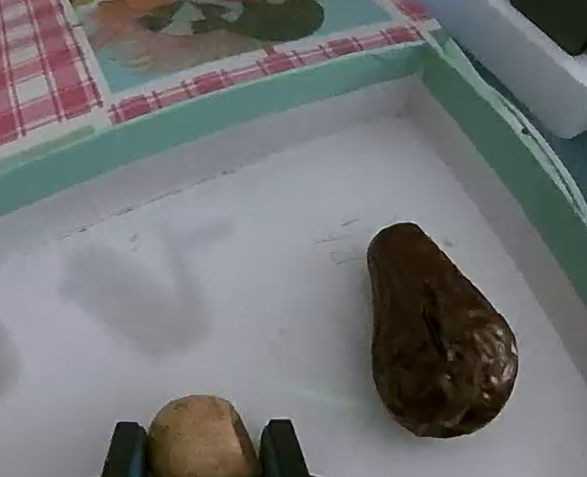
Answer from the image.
From the viewpoint of this photo, pixel (421, 244) is 13.6 centimetres away.
From where the picture was taken, pixel (486, 408) is about 11.1 centimetres away.
In the real scene, pixel (486, 408) and pixel (470, 239) are separated by 6.3 centimetres, point to point.
Measured from the camera, the closer of pixel (221, 41) and pixel (282, 204) is pixel (282, 204).
